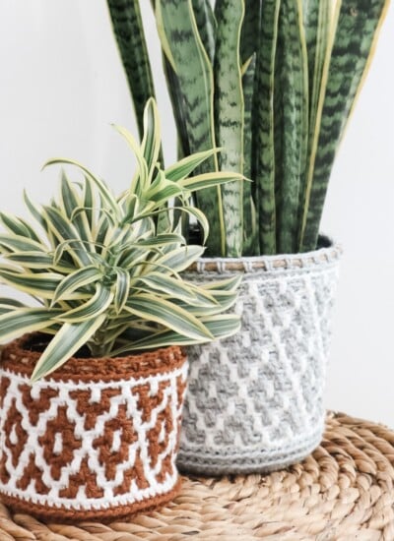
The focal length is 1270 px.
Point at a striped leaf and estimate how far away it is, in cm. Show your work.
Pixel: (167, 316)
Edge pixels: (129, 299), (212, 336)
Size in the image = sqrt((212 - 129)^2 + (336 - 299)^2) = 91 px
Actual size ≈ 8.6 cm
Depth = focal length * actual size / size in the image = 1270 * 8.6 / 91 = 120.0 cm
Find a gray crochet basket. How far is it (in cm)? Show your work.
Pixel: (262, 367)
Edge pixels: (227, 473), (321, 237)
Size in the image = sqrt((321 - 227)^2 + (473 - 237)^2) = 254 px
Actual size ≈ 26.1 cm
Depth = focal length * actual size / size in the image = 1270 * 26.1 / 254 = 130.5 cm
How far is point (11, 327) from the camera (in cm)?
117.6
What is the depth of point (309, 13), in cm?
132.5
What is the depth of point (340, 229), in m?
1.69
